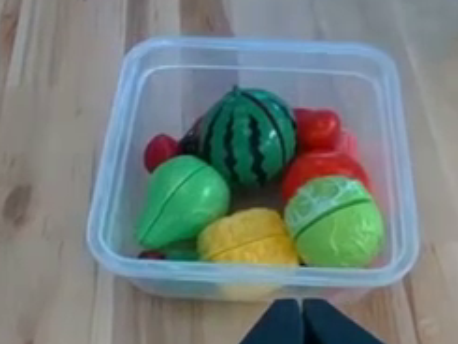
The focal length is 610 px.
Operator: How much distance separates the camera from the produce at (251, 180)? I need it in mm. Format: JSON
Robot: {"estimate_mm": 372}
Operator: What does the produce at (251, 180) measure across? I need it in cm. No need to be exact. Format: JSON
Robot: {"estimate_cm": 6}
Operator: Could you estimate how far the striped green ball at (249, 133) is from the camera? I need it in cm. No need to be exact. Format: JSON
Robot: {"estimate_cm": 37}
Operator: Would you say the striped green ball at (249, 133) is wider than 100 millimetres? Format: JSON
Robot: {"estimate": false}
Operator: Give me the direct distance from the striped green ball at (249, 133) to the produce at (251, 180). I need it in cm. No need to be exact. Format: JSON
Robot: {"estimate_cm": 3}
